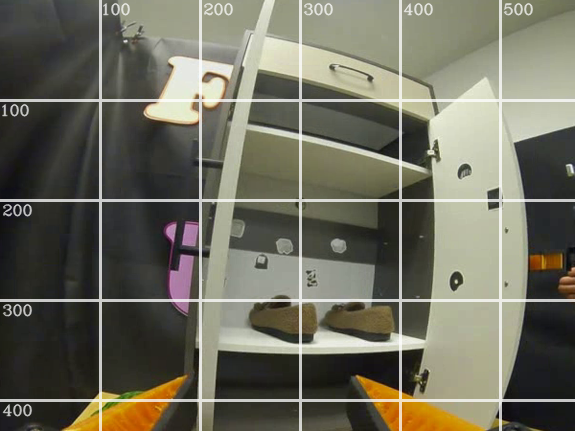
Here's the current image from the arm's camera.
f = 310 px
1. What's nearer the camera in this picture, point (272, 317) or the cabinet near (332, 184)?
point (272, 317)
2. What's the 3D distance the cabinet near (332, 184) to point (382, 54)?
175.6 centimetres
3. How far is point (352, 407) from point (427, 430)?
5.5 centimetres
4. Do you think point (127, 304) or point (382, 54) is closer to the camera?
point (127, 304)
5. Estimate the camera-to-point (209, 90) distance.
88.6 centimetres
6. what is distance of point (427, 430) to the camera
7.7 centimetres
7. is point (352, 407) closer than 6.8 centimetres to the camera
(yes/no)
no
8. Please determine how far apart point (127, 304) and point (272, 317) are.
45.5 centimetres
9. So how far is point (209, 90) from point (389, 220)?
71.2 centimetres
